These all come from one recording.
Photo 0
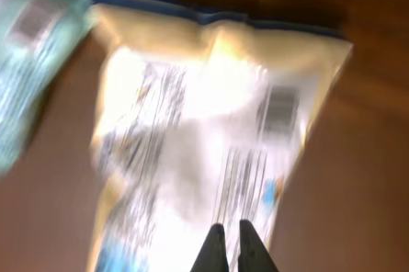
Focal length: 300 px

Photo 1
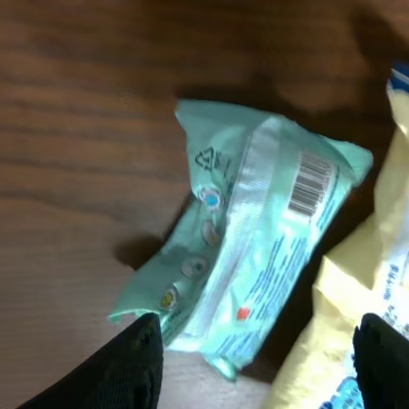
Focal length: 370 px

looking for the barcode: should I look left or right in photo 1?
right
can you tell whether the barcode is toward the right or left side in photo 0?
left
